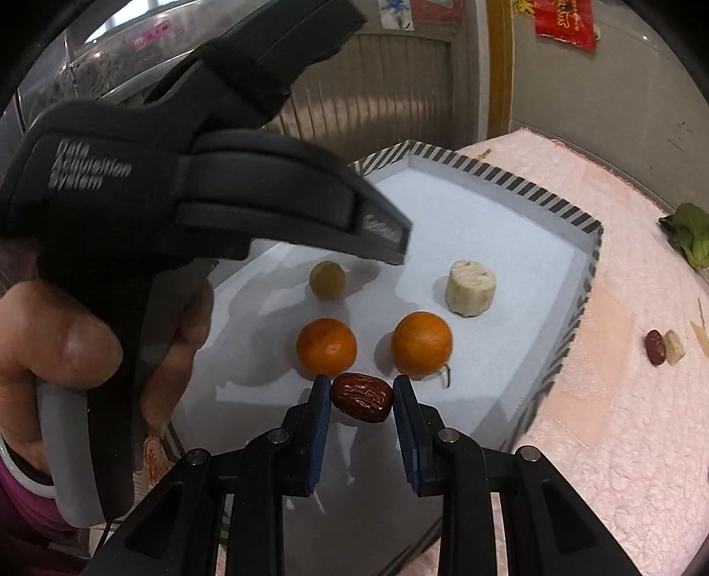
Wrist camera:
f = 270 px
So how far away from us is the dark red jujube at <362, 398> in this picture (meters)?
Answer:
0.109 meters.
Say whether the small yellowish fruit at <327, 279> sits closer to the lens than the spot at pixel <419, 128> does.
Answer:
Yes.
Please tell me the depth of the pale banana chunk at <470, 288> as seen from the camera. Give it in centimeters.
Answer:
14.8 centimeters.
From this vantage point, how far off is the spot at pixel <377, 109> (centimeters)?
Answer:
35.7 centimeters.
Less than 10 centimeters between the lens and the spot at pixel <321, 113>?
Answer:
No.
